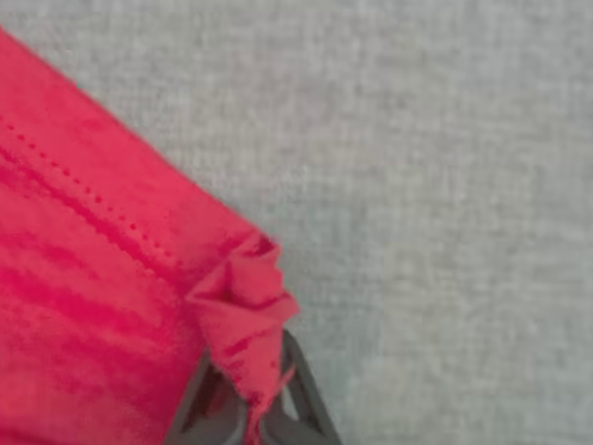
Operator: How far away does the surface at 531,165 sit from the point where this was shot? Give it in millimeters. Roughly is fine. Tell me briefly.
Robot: Around 108 mm.
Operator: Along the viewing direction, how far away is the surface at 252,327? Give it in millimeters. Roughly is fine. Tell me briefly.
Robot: The surface at 252,327 sits about 89 mm away.
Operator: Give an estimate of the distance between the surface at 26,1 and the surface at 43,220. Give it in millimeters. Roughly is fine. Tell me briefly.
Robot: roughly 39 mm
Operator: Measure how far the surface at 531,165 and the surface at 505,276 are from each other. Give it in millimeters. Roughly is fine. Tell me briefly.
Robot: About 20 mm apart.
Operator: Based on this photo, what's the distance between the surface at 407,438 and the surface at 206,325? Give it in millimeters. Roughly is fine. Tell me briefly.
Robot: Looks like 43 mm.
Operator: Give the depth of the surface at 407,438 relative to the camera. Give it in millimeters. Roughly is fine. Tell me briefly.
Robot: Roughly 104 mm from the viewpoint.
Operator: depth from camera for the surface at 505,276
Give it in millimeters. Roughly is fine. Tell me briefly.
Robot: About 106 mm.
